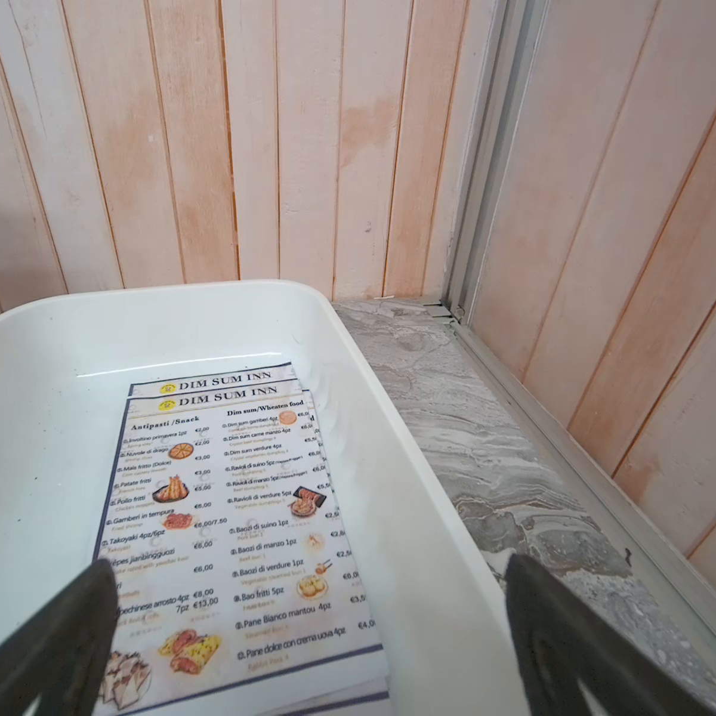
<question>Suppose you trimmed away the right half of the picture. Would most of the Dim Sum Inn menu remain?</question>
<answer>yes</answer>
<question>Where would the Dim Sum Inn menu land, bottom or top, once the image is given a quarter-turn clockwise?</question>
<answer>top</answer>
